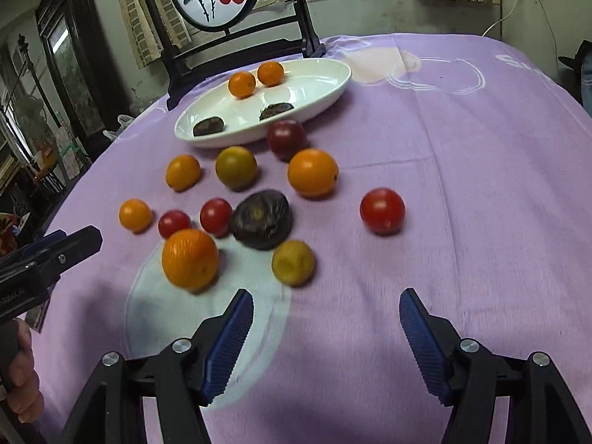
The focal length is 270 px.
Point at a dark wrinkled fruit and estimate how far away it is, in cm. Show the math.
Position in the image: (262, 222)
Endpoints: (238, 241), (287, 201)
Size in pixels = sqrt((287 - 238)**2 + (241 - 201)**2) = 63 px
True size ~ 4.5 cm
Depth = focal length * true size / size in pixels = 270 * 4.5 / 63 = 19.3 cm
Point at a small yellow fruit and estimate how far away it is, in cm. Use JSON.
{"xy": [293, 262], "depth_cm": 15.1}
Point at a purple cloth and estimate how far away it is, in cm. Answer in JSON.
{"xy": [533, 237], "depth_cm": 14.3}
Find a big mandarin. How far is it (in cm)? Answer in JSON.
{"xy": [190, 251], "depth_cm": 15.3}
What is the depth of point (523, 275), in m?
0.13
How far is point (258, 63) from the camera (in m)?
0.50
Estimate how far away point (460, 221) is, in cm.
16.8
